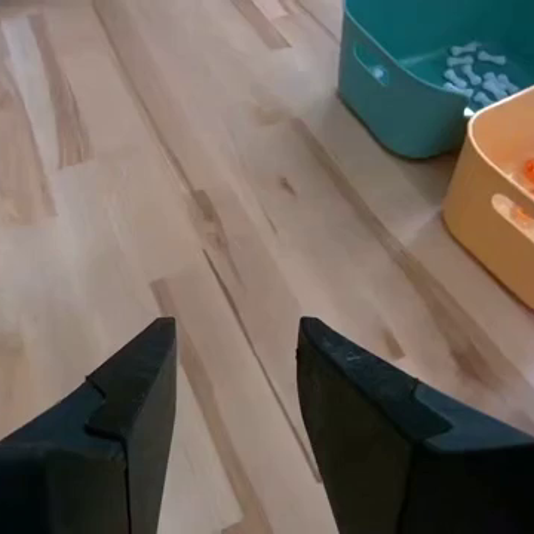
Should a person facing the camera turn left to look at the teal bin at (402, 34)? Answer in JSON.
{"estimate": "yes"}
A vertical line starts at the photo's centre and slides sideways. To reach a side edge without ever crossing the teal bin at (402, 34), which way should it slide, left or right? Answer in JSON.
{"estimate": "left"}
